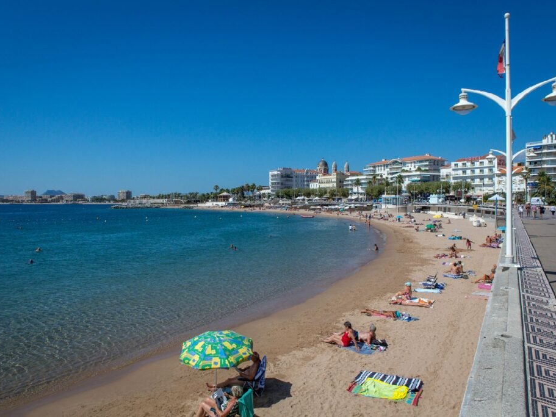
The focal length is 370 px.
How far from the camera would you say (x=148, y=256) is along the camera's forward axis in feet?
101

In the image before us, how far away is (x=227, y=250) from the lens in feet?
109

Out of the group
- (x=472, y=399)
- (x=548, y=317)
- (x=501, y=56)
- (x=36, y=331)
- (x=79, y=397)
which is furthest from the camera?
(x=36, y=331)

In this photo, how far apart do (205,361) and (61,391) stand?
14.3 ft

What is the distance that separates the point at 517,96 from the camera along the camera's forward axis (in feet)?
33.5

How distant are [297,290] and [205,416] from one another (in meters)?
11.6

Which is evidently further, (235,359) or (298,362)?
(298,362)

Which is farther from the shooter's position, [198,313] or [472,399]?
[198,313]

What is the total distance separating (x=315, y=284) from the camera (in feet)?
62.8

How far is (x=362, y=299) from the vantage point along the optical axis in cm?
1522

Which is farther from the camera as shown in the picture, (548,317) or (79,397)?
(79,397)

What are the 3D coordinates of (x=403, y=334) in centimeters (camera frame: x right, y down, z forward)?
(349, 352, 1050)

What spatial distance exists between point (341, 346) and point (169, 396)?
444 centimetres

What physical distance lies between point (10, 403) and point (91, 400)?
1.82 meters

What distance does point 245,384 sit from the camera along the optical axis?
739cm

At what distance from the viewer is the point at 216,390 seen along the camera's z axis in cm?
722

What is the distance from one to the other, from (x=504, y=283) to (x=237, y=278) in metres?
14.5

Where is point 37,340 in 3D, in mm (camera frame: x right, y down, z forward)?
(-7657, 4202, 11677)

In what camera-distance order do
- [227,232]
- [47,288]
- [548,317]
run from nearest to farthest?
[548,317] < [47,288] < [227,232]

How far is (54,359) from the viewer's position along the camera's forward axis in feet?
33.8

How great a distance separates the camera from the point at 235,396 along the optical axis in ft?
21.5

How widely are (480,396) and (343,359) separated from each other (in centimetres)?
567

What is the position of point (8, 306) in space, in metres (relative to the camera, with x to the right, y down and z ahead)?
(-11.64, 4.25, 15.79)
